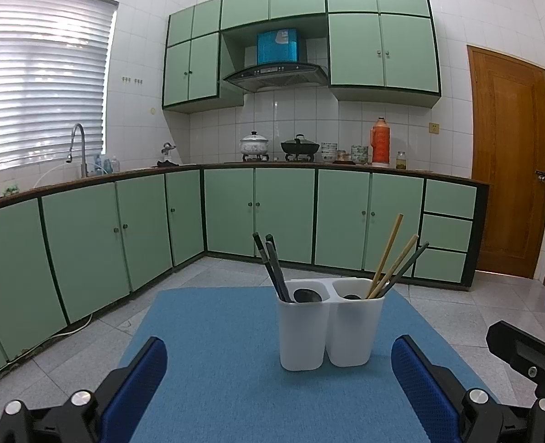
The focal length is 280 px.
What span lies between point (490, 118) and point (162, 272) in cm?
284.1

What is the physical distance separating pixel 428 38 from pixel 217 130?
2040mm

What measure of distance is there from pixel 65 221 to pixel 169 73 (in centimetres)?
176.2

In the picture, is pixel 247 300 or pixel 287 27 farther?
pixel 287 27

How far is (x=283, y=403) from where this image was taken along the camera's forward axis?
0.303 meters

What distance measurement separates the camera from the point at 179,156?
8.572 feet

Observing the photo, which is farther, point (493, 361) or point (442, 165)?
point (442, 165)

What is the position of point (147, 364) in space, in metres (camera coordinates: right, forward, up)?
(-0.044, 0.081, -0.048)

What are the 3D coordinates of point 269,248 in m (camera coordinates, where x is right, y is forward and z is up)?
(-0.004, 0.299, -0.028)

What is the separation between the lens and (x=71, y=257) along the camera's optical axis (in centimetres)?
115.5

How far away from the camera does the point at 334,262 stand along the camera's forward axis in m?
1.929

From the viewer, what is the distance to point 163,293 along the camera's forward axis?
601 millimetres

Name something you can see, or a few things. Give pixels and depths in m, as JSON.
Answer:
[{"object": "white two-compartment utensil holder", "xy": [330, 326], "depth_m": 0.361}, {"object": "tiled floor", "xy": [461, 312], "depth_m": 1.358}, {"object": "blue mat", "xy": [260, 426], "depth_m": 0.266}, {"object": "orange thermos", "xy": [379, 141], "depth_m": 1.693}]

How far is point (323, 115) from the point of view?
2.245 metres

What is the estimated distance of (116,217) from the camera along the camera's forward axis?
55.73 inches

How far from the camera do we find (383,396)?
0.303 metres

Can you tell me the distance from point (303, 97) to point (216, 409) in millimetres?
2407

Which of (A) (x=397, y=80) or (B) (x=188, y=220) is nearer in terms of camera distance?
(A) (x=397, y=80)
